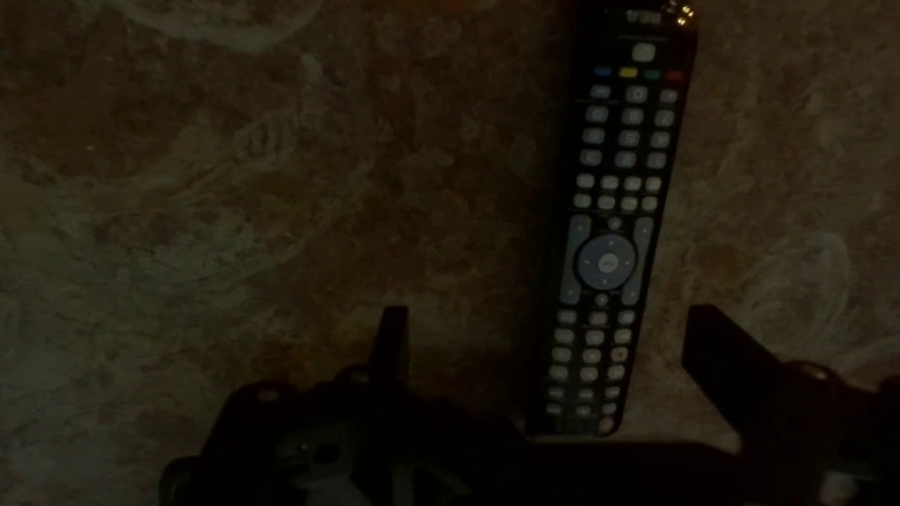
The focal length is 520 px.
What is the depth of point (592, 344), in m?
0.222
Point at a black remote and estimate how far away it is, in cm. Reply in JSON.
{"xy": [638, 34], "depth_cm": 18.3}
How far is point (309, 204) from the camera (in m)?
0.227
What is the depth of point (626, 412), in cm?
28.7
